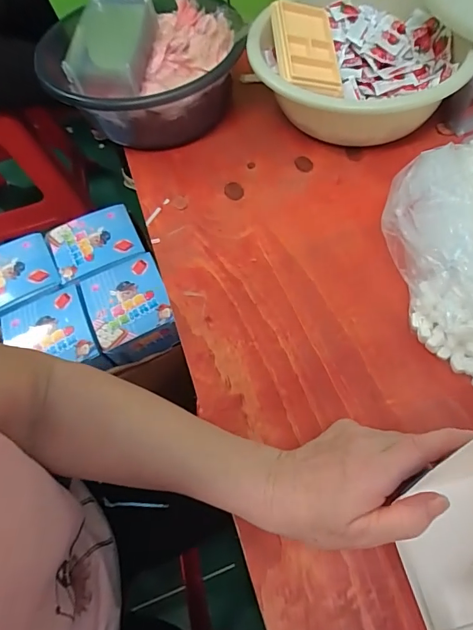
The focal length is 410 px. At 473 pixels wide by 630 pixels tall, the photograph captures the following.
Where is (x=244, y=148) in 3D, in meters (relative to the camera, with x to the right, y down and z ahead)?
(0.012, -0.228, 0.549)

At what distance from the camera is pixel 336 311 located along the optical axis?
434 millimetres

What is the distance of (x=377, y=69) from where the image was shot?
526 mm

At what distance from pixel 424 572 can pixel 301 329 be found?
0.740 ft

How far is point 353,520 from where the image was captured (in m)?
0.272

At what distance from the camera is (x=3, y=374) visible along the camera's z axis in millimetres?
313

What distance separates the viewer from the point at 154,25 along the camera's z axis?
579 mm

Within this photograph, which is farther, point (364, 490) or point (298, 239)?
point (298, 239)

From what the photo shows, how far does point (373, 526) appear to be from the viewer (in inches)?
10.55

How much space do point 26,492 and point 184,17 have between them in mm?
616

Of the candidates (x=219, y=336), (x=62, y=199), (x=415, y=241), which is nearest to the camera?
(x=415, y=241)

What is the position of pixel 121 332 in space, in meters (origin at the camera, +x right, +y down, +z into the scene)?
(-0.199, 0.028, 0.772)

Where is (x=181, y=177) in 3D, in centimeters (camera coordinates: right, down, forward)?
(-6.9, -18.1, 53.8)

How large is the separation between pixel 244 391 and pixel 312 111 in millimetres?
330

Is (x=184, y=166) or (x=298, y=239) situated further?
(x=184, y=166)

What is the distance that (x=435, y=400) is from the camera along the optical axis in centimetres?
37.4

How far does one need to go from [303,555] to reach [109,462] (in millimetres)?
167

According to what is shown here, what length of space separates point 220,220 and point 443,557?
1.298 feet

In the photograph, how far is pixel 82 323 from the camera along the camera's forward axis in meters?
0.792

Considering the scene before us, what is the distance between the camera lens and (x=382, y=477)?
0.271 meters

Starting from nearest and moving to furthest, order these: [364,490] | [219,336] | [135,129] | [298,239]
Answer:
[364,490], [219,336], [298,239], [135,129]

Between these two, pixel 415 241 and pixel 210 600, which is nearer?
pixel 415 241

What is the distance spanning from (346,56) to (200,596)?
1.021 m
